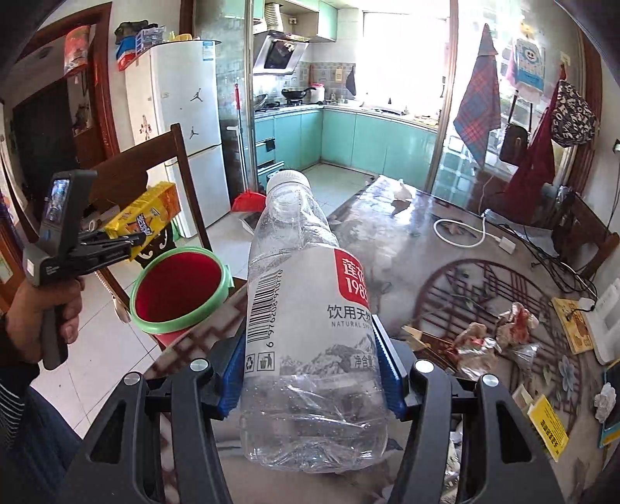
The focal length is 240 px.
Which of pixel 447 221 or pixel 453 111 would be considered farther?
pixel 453 111

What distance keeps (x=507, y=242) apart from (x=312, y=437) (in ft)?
2.062

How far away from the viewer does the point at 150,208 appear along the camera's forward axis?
27.3 centimetres

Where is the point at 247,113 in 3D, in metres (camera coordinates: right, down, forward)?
(-0.434, -1.013, 1.369)

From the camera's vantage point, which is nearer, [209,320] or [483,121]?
[209,320]

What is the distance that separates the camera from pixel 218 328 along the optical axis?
30.0cm

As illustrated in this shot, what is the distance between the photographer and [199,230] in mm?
713

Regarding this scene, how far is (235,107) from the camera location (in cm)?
134.4

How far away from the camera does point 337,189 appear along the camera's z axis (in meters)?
2.303

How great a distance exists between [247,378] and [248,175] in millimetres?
1790

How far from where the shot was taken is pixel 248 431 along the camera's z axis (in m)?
0.067

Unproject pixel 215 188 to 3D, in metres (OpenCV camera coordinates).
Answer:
(-0.738, -0.566, 1.690)

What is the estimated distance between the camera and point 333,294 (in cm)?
8.9

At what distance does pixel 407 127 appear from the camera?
6.751 feet

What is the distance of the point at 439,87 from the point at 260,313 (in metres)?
3.069

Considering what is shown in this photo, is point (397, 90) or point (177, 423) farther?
point (397, 90)

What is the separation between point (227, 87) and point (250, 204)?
93.9cm

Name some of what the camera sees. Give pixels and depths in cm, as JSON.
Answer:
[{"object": "empty plastic bottle", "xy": [306, 310], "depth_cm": 8.5}]
